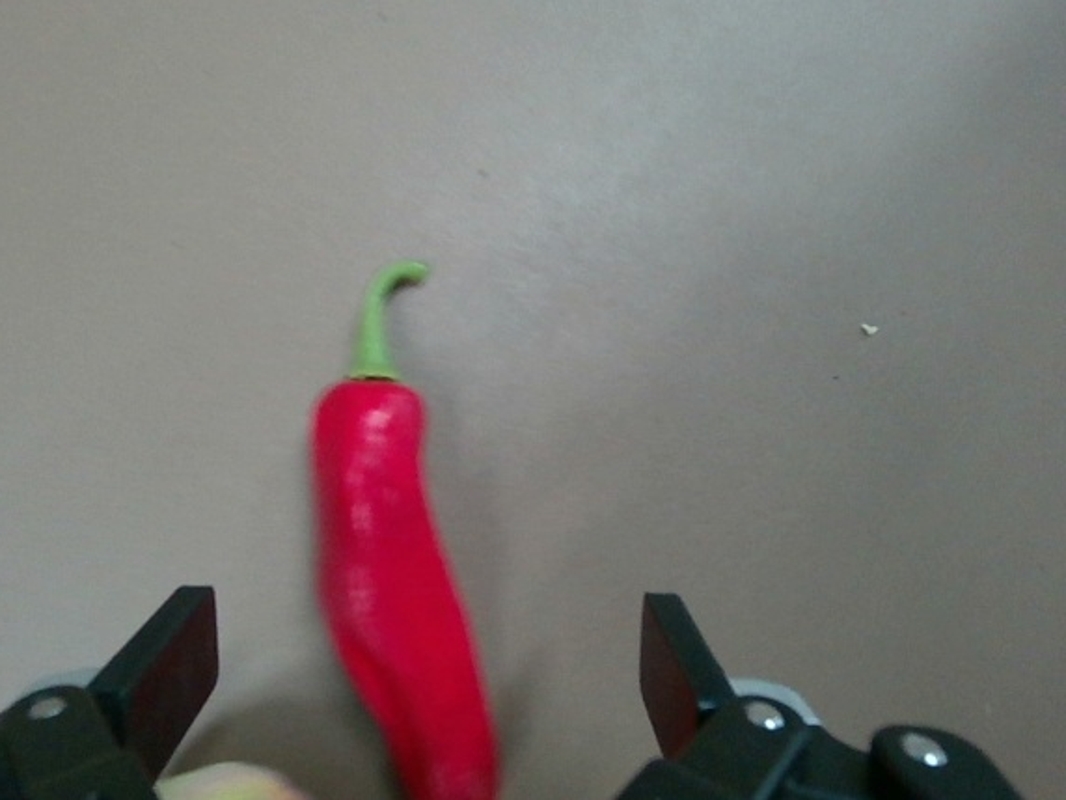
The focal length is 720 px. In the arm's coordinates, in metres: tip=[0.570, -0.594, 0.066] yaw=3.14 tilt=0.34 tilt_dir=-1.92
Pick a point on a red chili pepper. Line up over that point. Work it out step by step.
Red chili pepper: at (388, 592)
Where the gripper would land: (424, 617)
Offset right in the picture ≈ -0.010 m
Offset up in the picture ≈ 0.007 m
Picture right, in the arm's axes = (cos(yaw), sin(yaw)) = (cos(3.14), sin(3.14)) = (-1.000, 0.002)
Picture up, in the arm's axes = (-sin(yaw), cos(yaw)) = (-0.002, -1.000)
Move = offset right × picture right + offset up × picture up = -0.010 × (-1.000, 0.002) + 0.007 × (-0.002, -1.000) = (0.010, -0.007) m
Goal = tip + move = (0.570, -0.594) + (0.010, -0.007) = (0.580, -0.601) m
Distance to move = √(0.010² + (-0.007)²) = 0.012 m
Lined up before moving (within 0.02 m)? 0.012 < 0.02, so yes
